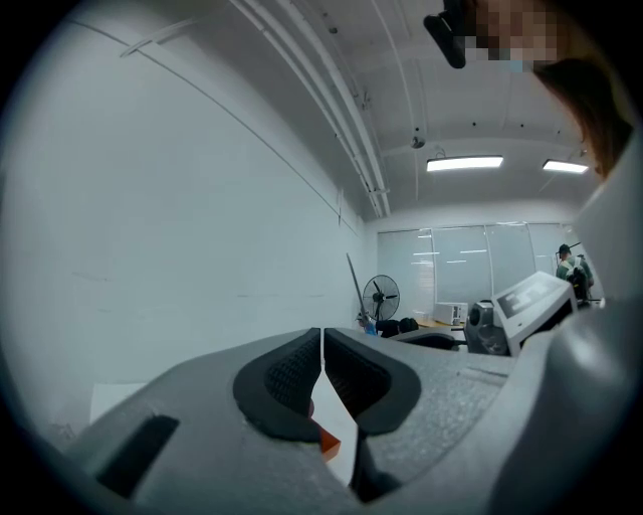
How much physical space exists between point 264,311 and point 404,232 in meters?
3.07

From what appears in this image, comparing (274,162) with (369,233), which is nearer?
(274,162)

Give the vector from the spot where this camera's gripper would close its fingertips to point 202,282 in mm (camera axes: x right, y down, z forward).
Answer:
(-583, 72, 502)

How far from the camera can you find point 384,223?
10.496ft

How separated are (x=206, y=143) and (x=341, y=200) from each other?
6.245 feet

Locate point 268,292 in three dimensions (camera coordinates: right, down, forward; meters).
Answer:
(-0.363, 0.246, 0.983)

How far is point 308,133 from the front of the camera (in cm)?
150.7

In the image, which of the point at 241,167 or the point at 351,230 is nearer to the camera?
the point at 241,167

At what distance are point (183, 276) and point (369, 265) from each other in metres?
3.10

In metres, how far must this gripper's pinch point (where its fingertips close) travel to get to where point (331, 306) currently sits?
1.76

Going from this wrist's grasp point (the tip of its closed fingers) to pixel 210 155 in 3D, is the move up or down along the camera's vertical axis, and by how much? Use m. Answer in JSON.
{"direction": "up", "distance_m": 0.596}

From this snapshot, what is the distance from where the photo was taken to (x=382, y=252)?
312.1 centimetres

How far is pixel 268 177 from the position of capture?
1.01 m

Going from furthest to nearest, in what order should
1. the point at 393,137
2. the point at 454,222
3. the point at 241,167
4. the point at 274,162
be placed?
the point at 454,222 → the point at 393,137 → the point at 274,162 → the point at 241,167

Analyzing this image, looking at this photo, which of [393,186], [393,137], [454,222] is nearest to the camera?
[393,137]

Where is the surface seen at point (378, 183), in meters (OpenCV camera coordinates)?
(0.870, -1.127, 2.149)

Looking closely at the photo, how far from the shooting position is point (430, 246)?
2.67m

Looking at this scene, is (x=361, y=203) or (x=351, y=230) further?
(x=361, y=203)

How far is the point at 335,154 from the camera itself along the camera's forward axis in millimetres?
2153

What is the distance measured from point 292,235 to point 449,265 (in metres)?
2.96

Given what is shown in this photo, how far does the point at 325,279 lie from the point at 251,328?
989 millimetres

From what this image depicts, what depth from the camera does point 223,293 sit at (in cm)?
70.4

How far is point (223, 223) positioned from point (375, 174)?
2.05 metres

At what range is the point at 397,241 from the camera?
3012 millimetres

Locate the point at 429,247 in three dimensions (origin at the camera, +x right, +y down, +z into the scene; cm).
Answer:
(214.9, -16.1, 267.1)

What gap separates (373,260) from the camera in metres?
3.15

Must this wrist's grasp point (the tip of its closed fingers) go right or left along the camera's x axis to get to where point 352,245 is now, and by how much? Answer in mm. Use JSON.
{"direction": "right", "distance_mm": 500}
